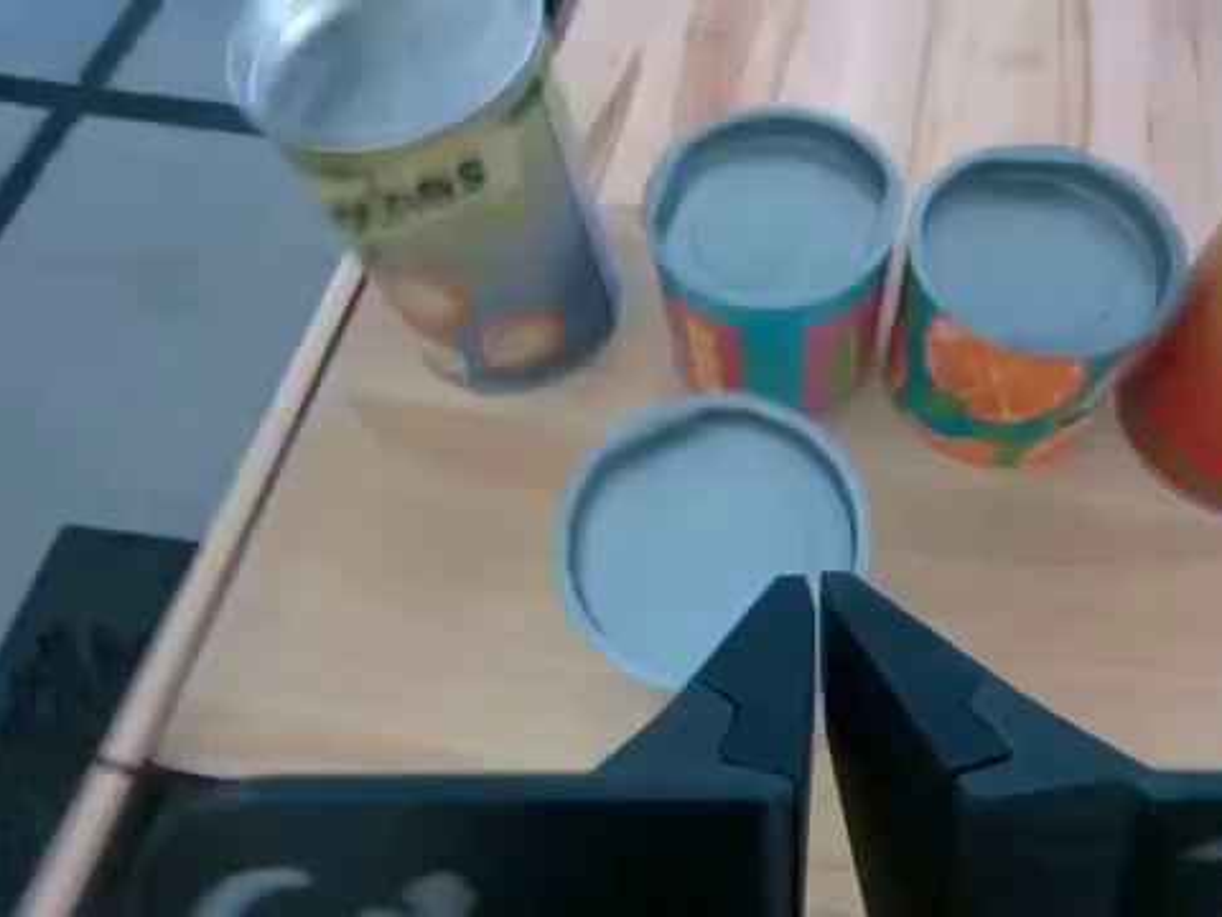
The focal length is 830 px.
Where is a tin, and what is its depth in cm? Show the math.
Location: (1047, 255)
Edge pixels: (1009, 464), (1063, 148)
Size in the image = sqrt((1063 - 1009)**2 + (464 - 148)**2) = 321 px
Physical size ~ 8.1 cm
Depth = focal length * physical size / size in the image = 830 * 8.1 / 321 = 20.9 cm
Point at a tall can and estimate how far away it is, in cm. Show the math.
Location: (398, 90)
Edge pixels: (327, 210), (573, 144)
Size in the image = sqrt((573 - 327)**2 + (210 - 144)**2) = 255 px
Physical size ~ 5.6 cm
Depth = focal length * physical size / size in the image = 830 * 5.6 / 255 = 18.2 cm
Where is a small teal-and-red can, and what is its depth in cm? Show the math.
Location: (775, 192)
Edge pixels: (646, 227), (883, 277)
Size in the image = sqrt((883 - 646)**2 + (277 - 227)**2) = 242 px
Physical size ~ 5.9 cm
Depth = focal length * physical size / size in the image = 830 * 5.9 / 242 = 20.2 cm
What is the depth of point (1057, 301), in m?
0.19
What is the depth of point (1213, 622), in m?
0.21
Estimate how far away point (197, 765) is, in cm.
20.8
